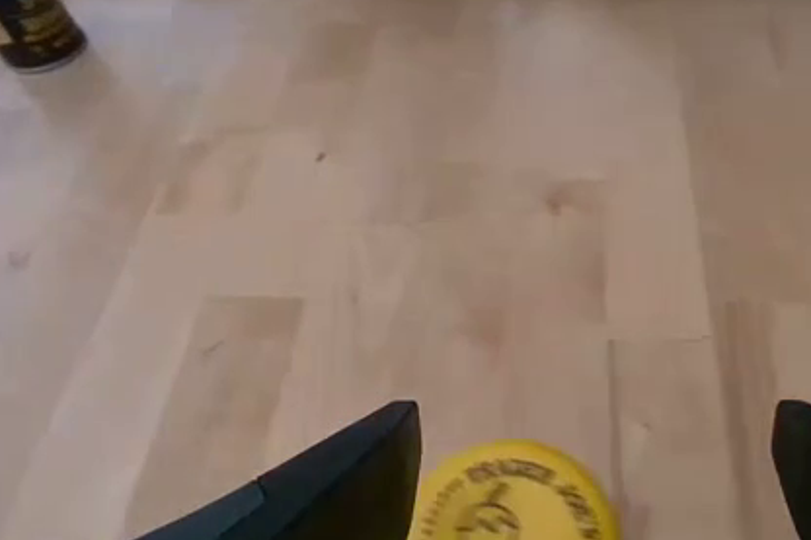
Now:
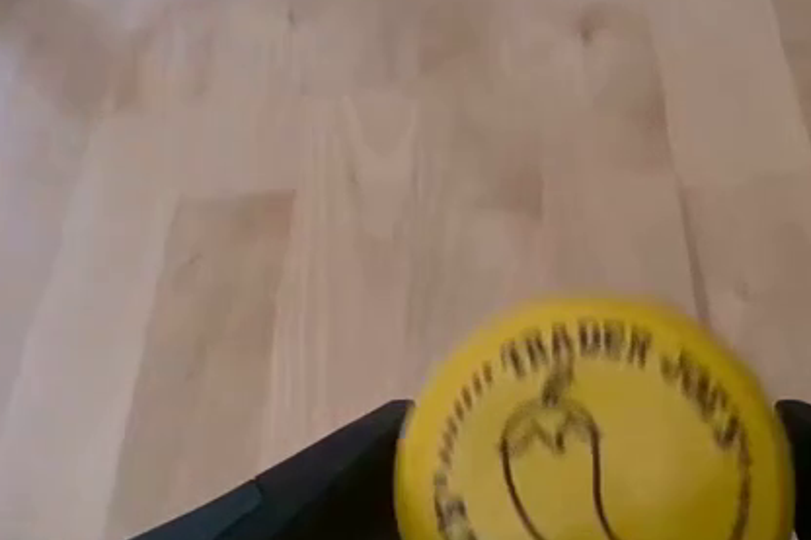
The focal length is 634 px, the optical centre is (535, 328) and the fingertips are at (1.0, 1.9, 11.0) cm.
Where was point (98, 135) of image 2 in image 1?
[145, 230]
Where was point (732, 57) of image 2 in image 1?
[662, 242]
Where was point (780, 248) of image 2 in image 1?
[678, 395]
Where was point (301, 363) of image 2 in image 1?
[293, 445]
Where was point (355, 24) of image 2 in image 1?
[374, 169]
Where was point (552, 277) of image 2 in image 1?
[503, 397]
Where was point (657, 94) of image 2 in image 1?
[601, 264]
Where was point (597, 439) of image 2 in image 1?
[517, 530]
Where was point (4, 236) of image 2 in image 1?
[53, 305]
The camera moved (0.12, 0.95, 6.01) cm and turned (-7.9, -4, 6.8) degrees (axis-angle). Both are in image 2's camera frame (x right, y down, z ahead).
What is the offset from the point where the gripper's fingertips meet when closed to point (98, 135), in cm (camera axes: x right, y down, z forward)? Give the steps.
Same point in image 1: (145, 230)
Lens distortion: small
Corrected for the turn = (145, 230) rotated by (7.9, 4, -6.8) degrees = (181, 188)
Shift in x = 181 − 98 = 83 px
Pixels from centre = 181 − 535 = -354 px
Depth = (focal length × move right − pixels from centre × move ahead) / shift = (634 × 0.12 − (-354) × 6.01) / 83 = (76.08 − (-2127.54)) / 83 = 2203.62 / 83 = 26.5 cm
Right of the camera ≈ -18.5 cm
Down from the camera ≈ -8.2 cm
From the fingertips = (right, down, depth) − fingertips = (-18.5, -8.2, 26.5) − (1.0, 1.9, 11.0) = (-19.5, -10.1, 15.5) cm
Is that point where the fingertips would close? no
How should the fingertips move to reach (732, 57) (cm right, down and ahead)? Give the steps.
Same point in image 1: (662, 242)
Lens distortion: small
Corrected for the turn = (662, 242) rotated by (7.9, 4, -6.8) degrees = (696, 131)
Shift in y = 131 − 57 = 74 px
Pixels from centre = 131 − 328 = -197 px
Depth = (focal length × move down − pixels from centre × move ahead) / shift = (634 × 0.95 − (-197) × 6.01) / 74 = (602.3 − (-1183.97)) / 74 = 1786.27 / 74 = 24.1 cm
Right of the camera = (x − centre x) × depth / focal length = (732 − 535) × 24.1 / 634 = 7.5 cm
Down from the camera = (y − centre y) × depth / focal length = (57 − 328) × 24.1 / 634 = -10.3 cm
From the fingertips = (right, down, depth) − fingertips = (7.5, -10.3, 24.1) − (1.0, 1.9, 11.0) = (6.5, -12.2, 13.1) cm
Is that point where the fingertips would close? no
